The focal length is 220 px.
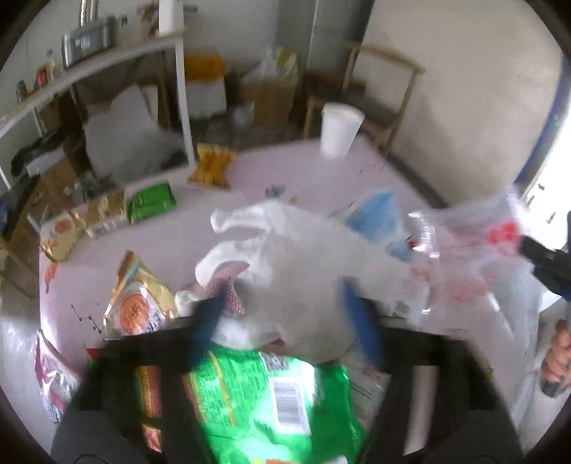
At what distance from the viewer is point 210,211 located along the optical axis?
11.15 inches

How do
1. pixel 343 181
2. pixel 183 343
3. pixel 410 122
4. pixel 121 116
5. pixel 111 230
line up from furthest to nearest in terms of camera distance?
1. pixel 410 122
2. pixel 121 116
3. pixel 343 181
4. pixel 111 230
5. pixel 183 343

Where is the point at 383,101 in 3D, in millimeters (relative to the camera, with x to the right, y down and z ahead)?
(698, -931, 1299)

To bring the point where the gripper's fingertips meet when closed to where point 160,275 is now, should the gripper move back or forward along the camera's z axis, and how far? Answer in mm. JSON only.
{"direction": "forward", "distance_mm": 87}

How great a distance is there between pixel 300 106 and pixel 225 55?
3.189 ft

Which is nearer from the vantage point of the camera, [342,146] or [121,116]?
[342,146]

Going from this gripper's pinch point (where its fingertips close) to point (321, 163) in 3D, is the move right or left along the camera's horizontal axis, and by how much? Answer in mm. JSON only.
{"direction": "right", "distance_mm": 61}

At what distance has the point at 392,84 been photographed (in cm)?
117.1

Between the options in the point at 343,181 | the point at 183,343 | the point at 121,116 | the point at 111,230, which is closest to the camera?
the point at 183,343

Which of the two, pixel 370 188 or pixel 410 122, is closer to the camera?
pixel 370 188

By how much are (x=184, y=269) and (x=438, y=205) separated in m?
1.466

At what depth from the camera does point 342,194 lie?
13.75 inches

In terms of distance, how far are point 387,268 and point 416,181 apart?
1443 millimetres

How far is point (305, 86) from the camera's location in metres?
1.203

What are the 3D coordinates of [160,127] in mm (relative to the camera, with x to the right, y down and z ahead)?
(-785, -625, 1087)

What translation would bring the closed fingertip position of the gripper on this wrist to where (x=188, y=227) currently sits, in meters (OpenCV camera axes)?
(-0.128, -0.037, 0.132)

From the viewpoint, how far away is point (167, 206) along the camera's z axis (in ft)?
0.884

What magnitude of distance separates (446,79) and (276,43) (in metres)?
1.555

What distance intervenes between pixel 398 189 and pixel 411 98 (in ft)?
4.011

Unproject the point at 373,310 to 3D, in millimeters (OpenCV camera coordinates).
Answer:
(36, 34, 84)

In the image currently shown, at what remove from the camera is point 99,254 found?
0.216 m

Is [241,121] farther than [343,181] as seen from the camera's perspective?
Yes

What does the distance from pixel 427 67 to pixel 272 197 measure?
4.714ft

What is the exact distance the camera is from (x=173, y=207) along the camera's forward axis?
28.0 centimetres

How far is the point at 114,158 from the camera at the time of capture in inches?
37.12

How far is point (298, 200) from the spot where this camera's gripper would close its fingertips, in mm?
206

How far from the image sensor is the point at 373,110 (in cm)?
90.3
